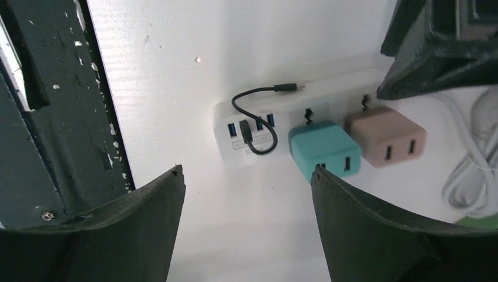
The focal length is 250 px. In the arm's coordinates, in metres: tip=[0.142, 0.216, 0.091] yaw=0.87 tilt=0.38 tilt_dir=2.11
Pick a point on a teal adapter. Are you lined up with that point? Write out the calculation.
Teal adapter: at (322, 145)
Spot straight below the gripper: (239, 125)
Offset right in the picture ≈ 0.055 m
Offset up in the picture ≈ -0.001 m
Picture right, in the arm's axes = (cos(yaw), sin(yaw)) = (cos(0.87), sin(0.87)) = (0.645, 0.764)
Picture up, in the arm's axes = (-sin(yaw), cos(yaw)) = (-0.764, 0.645)
Move = offset right * picture right + offset up * picture up = 0.055 * (0.645, 0.764) + (-0.001) * (-0.764, 0.645) = (0.036, 0.041) m
New position = tip + move = (0.142, 0.216) + (0.036, 0.041) = (0.178, 0.257) m
Length of the move = sqrt(0.036^2 + 0.041^2) = 0.055 m
Lined up (within 0.02 m)? 0.055 >= 0.02, so no
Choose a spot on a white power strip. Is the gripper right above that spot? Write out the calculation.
White power strip: at (330, 96)
Spot straight below the gripper: (239, 125)
Offset right in the picture ≈ 0.074 m
Offset up in the picture ≈ 0.019 m
Picture right, in the arm's axes = (cos(yaw), sin(yaw)) = (cos(0.87), sin(0.87)) = (0.645, 0.764)
Picture up, in the arm's axes = (-sin(yaw), cos(yaw)) = (-0.764, 0.645)
Move = offset right * picture right + offset up * picture up = 0.074 * (0.645, 0.764) + 0.019 * (-0.764, 0.645) = (0.033, 0.069) m
New position = tip + move = (0.142, 0.216) + (0.033, 0.069) = (0.175, 0.285) m
Length of the move = sqrt(0.033^2 + 0.069^2) = 0.076 m
Lined up (within 0.02 m)? 0.076 >= 0.02, so no
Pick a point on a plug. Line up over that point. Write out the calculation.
Plug: at (389, 137)
Spot straight below the gripper: (239, 125)
Offset right in the picture ≈ 0.101 m
Offset up in the picture ≈ 0.004 m
Picture right, in the arm's axes = (cos(yaw), sin(yaw)) = (cos(0.87), sin(0.87)) = (0.645, 0.764)
Picture up, in the arm's axes = (-sin(yaw), cos(yaw)) = (-0.764, 0.645)
Move = offset right * picture right + offset up * picture up = 0.101 * (0.645, 0.764) + 0.004 * (-0.764, 0.645) = (0.062, 0.080) m
New position = tip + move = (0.142, 0.216) + (0.062, 0.080) = (0.204, 0.296) m
Length of the move = sqrt(0.062^2 + 0.080^2) = 0.101 m
Lined up already (within 0.02 m)? 0.101 >= 0.02, so no
